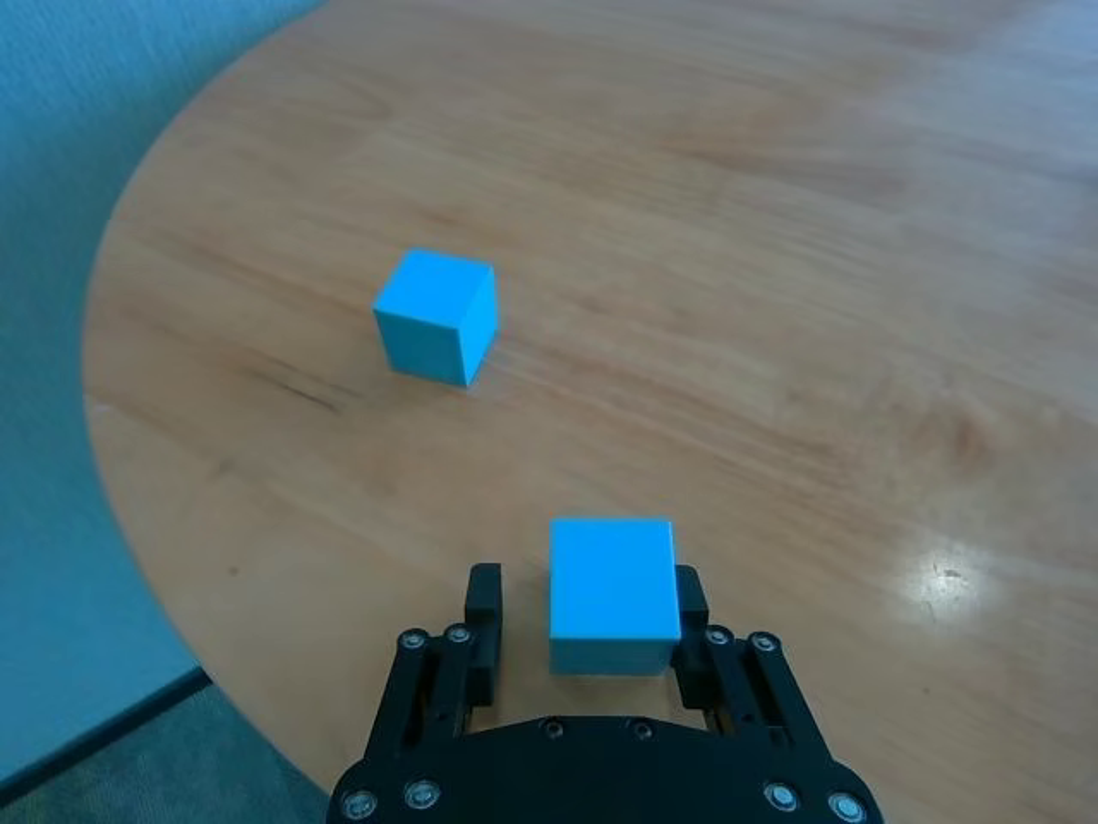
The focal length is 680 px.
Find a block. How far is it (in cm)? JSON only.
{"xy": [613, 591], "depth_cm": 15.3}
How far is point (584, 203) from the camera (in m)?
0.29
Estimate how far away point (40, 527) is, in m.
0.57
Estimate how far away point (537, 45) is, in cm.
37.6
